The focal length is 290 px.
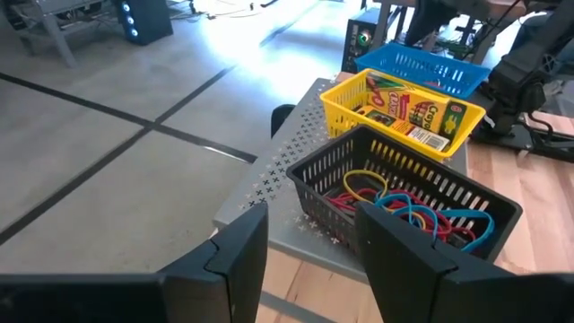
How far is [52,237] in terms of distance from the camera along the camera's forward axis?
1391mm

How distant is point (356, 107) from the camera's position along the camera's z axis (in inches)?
14.82

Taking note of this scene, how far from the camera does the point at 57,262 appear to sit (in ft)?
4.247

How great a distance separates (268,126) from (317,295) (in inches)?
69.19

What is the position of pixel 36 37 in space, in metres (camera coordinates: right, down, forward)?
(-2.364, -1.189, 2.691)

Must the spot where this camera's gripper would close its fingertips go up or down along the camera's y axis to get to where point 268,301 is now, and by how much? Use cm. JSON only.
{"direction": "down", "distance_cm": 15.5}

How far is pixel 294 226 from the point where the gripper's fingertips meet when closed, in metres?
0.166

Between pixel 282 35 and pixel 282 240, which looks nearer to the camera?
pixel 282 240

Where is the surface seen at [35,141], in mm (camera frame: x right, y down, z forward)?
(-1694, -154, 1919)

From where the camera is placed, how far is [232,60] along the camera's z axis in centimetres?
286.1

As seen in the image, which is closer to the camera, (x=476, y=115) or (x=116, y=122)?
(x=476, y=115)

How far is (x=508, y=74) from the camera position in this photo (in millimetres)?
526

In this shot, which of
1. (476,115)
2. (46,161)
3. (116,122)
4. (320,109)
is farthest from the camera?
(116,122)

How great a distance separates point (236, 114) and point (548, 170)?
6.209ft

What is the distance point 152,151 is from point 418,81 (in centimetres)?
177.9

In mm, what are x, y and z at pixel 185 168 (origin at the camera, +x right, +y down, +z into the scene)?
(-625, 24, 1751)

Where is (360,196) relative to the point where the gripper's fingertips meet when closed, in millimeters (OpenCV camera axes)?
(63, 14, 187)

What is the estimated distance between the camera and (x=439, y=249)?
0.069 m

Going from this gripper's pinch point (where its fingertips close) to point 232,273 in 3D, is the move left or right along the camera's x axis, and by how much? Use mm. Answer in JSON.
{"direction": "left", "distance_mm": 22}

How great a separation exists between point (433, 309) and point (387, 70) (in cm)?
45.3

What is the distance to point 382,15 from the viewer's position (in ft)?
5.734

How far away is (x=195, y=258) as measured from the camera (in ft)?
0.208

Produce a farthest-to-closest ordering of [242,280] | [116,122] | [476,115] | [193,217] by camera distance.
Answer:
[116,122]
[193,217]
[476,115]
[242,280]

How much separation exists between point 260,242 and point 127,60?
3.349 meters

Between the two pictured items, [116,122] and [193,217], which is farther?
[116,122]

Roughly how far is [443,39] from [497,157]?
8.024 ft

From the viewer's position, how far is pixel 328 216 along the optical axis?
0.807ft
